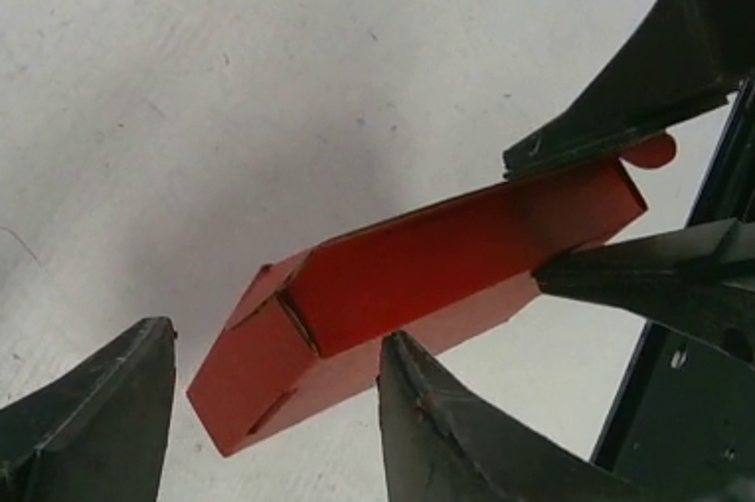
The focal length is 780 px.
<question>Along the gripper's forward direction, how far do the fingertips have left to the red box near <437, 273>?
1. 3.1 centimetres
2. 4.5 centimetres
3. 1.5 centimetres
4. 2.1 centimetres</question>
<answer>2</answer>
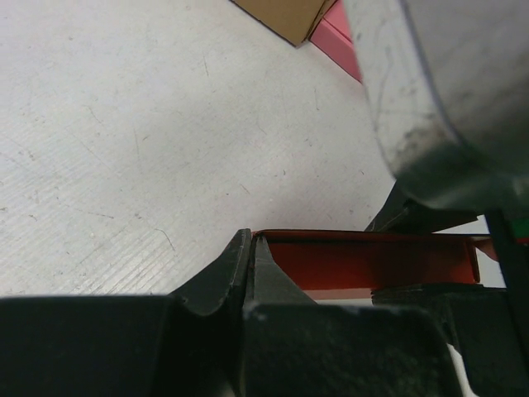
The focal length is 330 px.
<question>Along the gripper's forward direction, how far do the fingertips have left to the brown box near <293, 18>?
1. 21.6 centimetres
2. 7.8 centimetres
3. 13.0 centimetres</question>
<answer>1</answer>
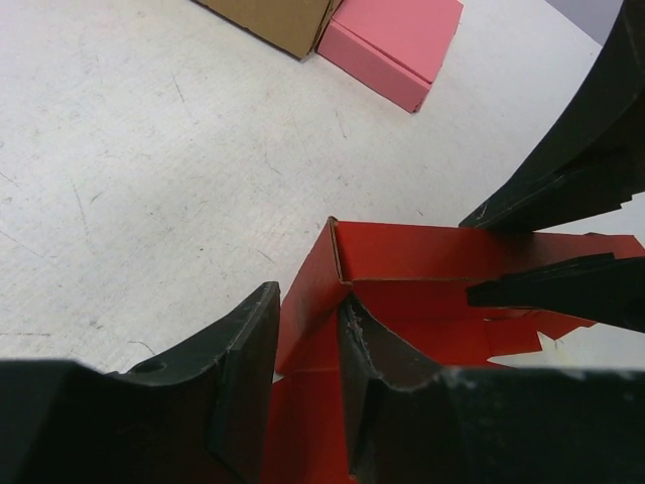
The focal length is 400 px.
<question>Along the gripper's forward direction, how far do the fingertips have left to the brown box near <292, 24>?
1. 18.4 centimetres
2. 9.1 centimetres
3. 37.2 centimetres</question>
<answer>1</answer>
